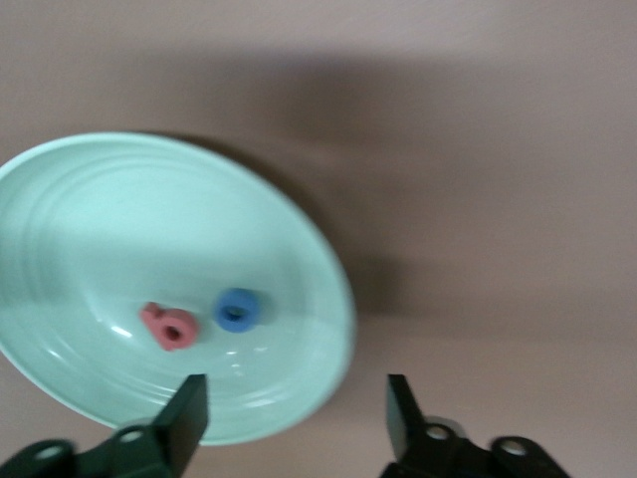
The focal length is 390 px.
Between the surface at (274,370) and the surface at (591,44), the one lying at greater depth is the surface at (274,370).
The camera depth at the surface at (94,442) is 296 mm.
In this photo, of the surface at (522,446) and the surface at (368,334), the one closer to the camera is the surface at (522,446).
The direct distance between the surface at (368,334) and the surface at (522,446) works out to 132 mm.
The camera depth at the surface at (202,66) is 165 mm.
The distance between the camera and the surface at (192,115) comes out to 175 mm.
